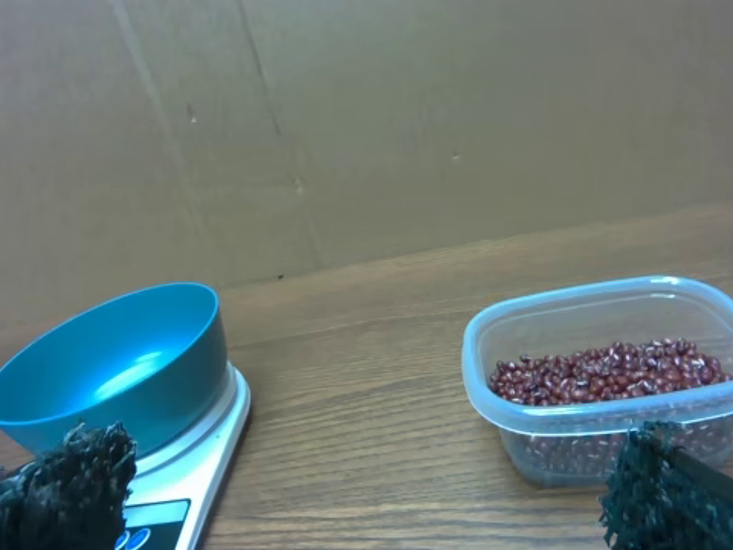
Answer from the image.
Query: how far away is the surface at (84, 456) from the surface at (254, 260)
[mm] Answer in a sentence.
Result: The direct distance between the surface at (254, 260) and the surface at (84, 456) works out to 584 mm.
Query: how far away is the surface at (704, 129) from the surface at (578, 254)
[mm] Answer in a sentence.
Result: The direct distance between the surface at (578, 254) and the surface at (704, 129) works out to 192 mm.
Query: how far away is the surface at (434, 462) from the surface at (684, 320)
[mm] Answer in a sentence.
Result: The direct distance between the surface at (684, 320) and the surface at (434, 462) works out to 184 mm.
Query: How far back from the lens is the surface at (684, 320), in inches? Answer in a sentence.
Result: The surface at (684, 320) appears at a camera distance of 12.1 in.
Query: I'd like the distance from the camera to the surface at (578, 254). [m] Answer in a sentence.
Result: From the lens, the surface at (578, 254) is about 0.520 m away.
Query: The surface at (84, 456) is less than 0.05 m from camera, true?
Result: Nope
